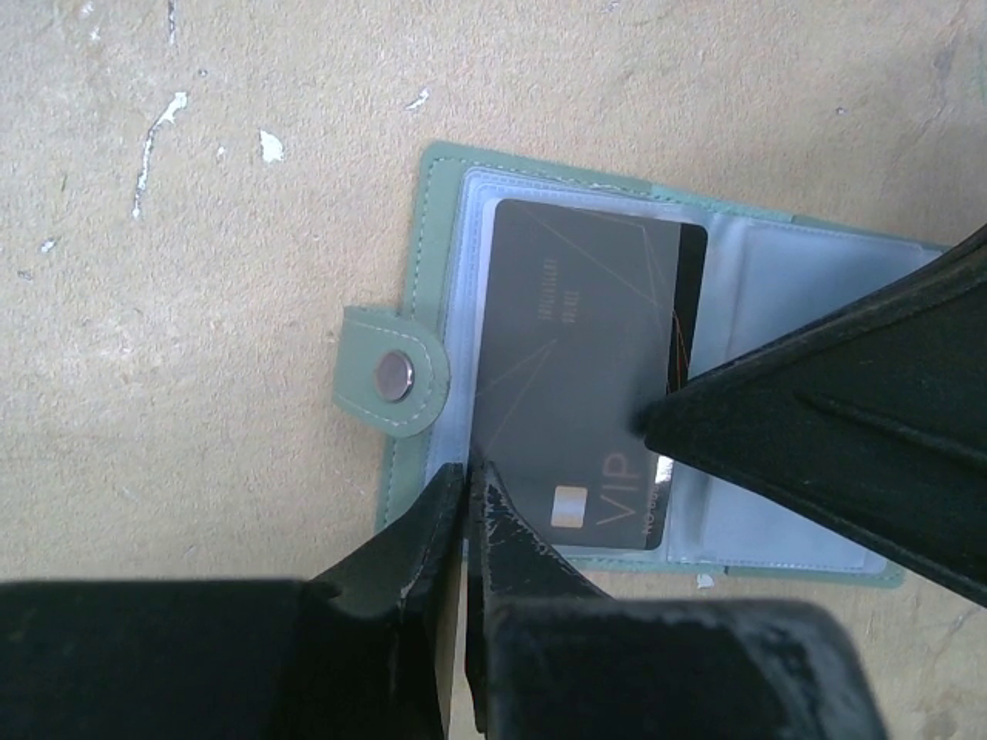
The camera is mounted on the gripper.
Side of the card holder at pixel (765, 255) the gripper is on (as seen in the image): left
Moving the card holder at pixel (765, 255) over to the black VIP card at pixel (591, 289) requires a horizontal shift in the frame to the left.
